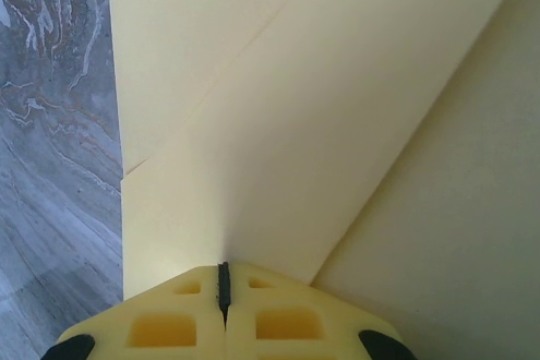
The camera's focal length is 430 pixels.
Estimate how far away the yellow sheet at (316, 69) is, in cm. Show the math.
Physical size ≈ 2.9 cm
Edge pixels: (261, 28), (407, 136)
Size in pixels = √((407 - 261)² + (136 - 28)²) = 182 px
Depth = focal length × physical size / size in pixels = 430 × 2.9 / 182 = 6.9 cm
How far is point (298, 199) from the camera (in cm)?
7.7
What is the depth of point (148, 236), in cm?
11.4
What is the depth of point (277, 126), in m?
0.076
